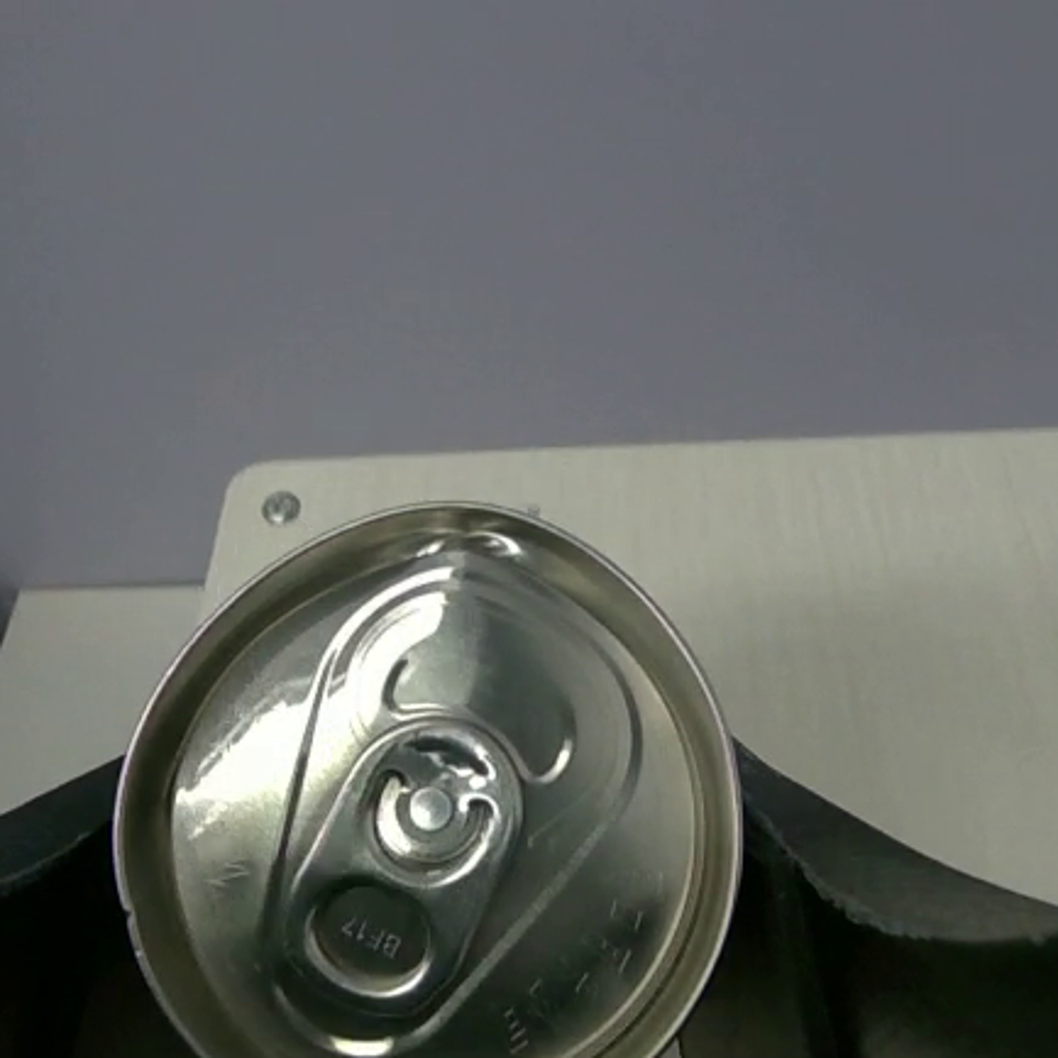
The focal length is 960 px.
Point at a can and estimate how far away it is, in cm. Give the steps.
Position in the image: (428, 831)
Endpoints: (188, 1041), (678, 633)
Size in pixels = √((678 - 188)² + (1041 - 633)²) = 638 px
Actual size ≈ 5.5 cm
Distance from the camera = focal length · actual size / size in pixels = 960 · 5.5 / 638 = 8.3 cm
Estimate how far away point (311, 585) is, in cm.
9.3
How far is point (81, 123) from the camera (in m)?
0.394
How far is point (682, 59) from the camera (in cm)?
36.6
